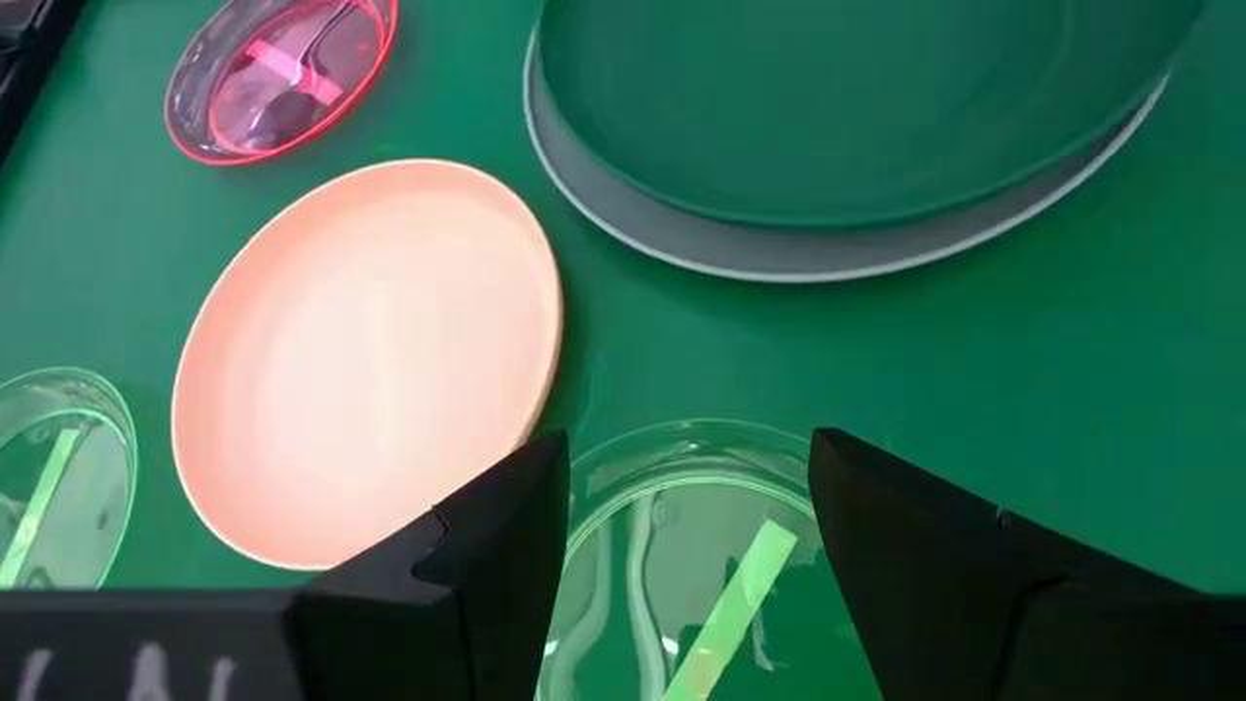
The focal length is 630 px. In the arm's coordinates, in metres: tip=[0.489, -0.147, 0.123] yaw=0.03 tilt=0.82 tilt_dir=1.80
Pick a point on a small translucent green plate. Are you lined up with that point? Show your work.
Small translucent green plate: pixel (680, 565)
Spot straight below the gripper: (731, 561)
Offset right in the picture ≈ -0.017 m
Offset up in the picture ≈ 0.000 m
Picture right, in the arm's axes = (cos(yaw), sin(yaw)) = (cos(0.03), sin(0.03)) = (1.000, 0.030)
Picture up, in the arm's axes = (-sin(yaw), cos(yaw)) = (-0.030, 1.000)
Move = offset right * picture right + offset up * picture up = -0.017 * (1.000, 0.030) + 0.000 * (-0.030, 1.000) = (-0.017, -0.001) m
New position = tip + move = (0.489, -0.147) + (-0.017, -0.001) = (0.472, -0.148) m
Distance to move = sqrt((-0.017)^2 + (-0.001)^2) = 0.017 m
Lined up (within 0.02 m)? 0.017 < 0.02, so yes
